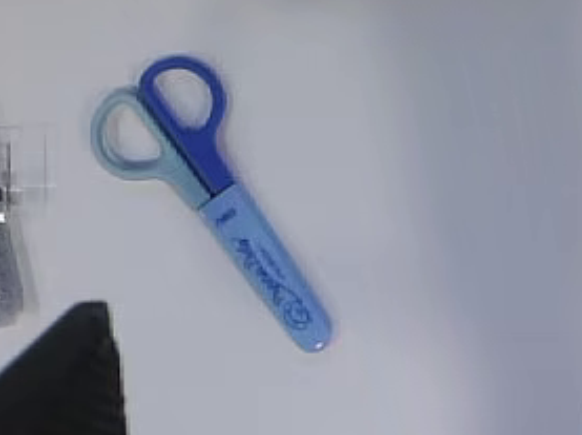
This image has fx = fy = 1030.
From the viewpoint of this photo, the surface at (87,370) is 10.7 cm away.
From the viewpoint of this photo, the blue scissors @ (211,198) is 38.9 cm away.
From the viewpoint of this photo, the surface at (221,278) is 39.6 cm away.
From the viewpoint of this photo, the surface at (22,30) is 40.3 cm away.
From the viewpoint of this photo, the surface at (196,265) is 39.8 cm away.
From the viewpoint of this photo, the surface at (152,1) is 39.5 cm away.
